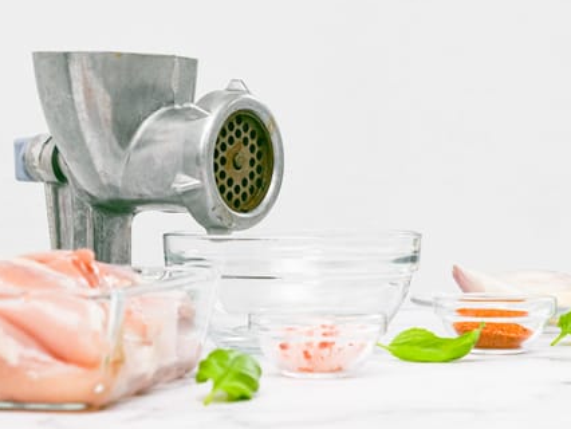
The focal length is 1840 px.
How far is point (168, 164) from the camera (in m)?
1.270
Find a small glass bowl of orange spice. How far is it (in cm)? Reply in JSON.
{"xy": [496, 319], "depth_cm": 116.1}
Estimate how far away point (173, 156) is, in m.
1.266
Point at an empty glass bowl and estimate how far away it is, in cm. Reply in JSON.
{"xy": [298, 275], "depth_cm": 113.0}
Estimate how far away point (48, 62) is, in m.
1.283
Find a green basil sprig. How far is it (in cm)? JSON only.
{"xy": [430, 345], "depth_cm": 111.5}
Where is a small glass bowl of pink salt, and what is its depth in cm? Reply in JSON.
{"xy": [318, 341], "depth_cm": 103.9}
